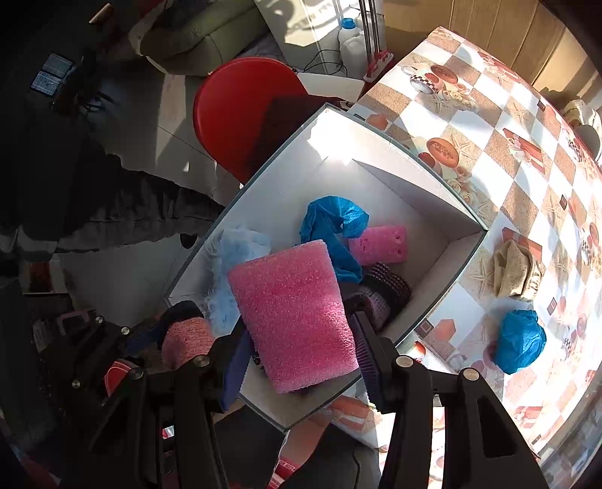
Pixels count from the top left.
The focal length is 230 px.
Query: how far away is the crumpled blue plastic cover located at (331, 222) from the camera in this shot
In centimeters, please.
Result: 26.1 centimeters.
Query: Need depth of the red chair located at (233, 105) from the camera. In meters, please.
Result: 0.454 meters.
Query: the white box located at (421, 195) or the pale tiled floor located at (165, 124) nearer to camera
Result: The white box.
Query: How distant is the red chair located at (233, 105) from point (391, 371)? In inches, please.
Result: 23.3 inches.
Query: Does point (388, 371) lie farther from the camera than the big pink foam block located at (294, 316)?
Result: No.
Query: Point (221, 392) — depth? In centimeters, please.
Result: 6.5 centimeters.
